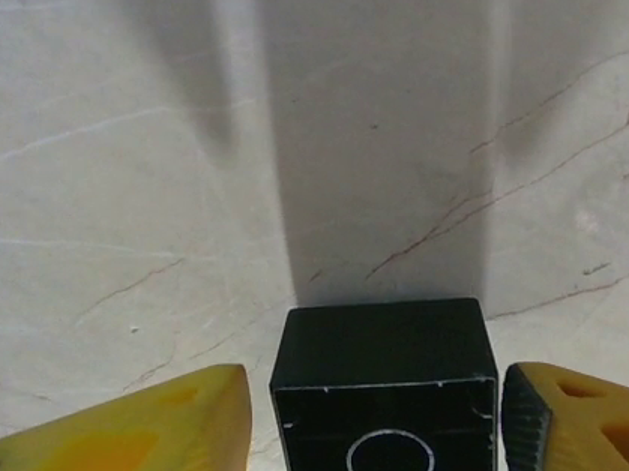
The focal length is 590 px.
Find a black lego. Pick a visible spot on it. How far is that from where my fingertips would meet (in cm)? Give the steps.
Where the fingertips would meet: pixel (377, 395), depth ~ 9.3 cm
Black lego: pixel (383, 413), depth ~ 8.4 cm
Ahead = object depth - fingertip depth = 8.4 - 9.3 = -0.9 cm
Right of the fingertips ~ 0.1 cm
Down from the fingertips ~ -0.1 cm
Distance = sqrt(ahead**2 + right**2 + down**2) = sqrt((-0.9)**2 + 0.1**2 + (-0.1)**2) = 0.9 cm
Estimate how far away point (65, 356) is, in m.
0.11
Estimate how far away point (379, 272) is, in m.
0.10
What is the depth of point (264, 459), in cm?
11.8
